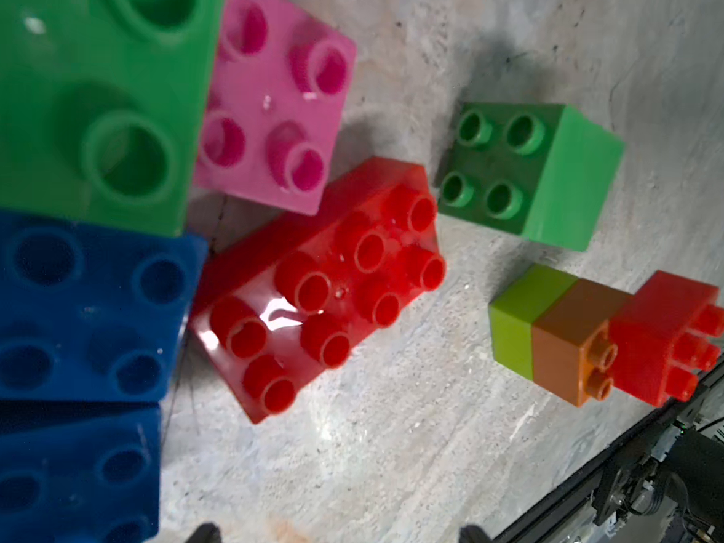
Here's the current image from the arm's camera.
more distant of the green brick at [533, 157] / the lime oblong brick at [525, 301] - the lime oblong brick
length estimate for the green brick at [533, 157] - 5cm
